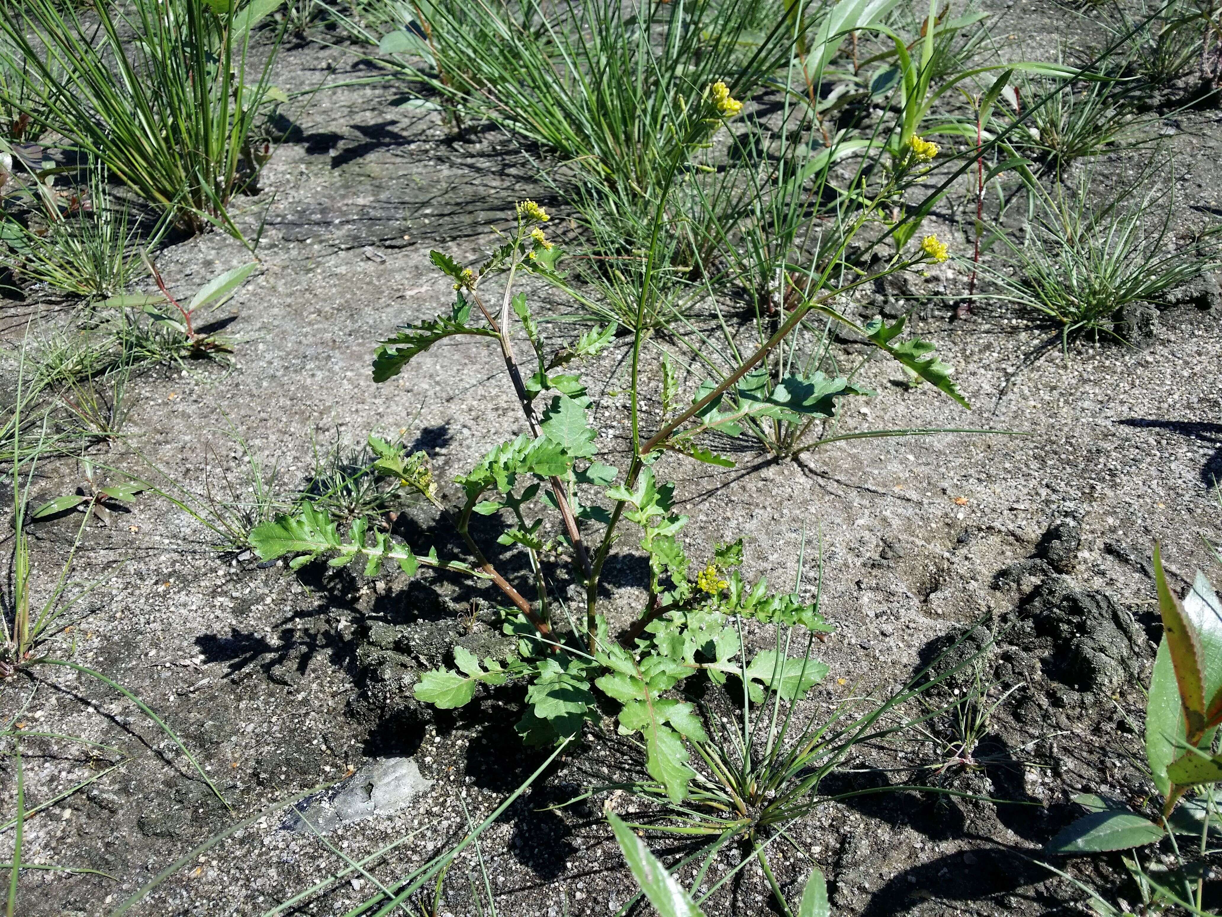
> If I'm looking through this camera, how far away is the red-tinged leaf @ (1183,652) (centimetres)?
39.3 cm.
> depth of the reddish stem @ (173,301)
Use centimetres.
63.0 cm.
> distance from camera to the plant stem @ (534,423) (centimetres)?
50.6 cm.
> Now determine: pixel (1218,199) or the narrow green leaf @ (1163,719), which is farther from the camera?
Pixel (1218,199).
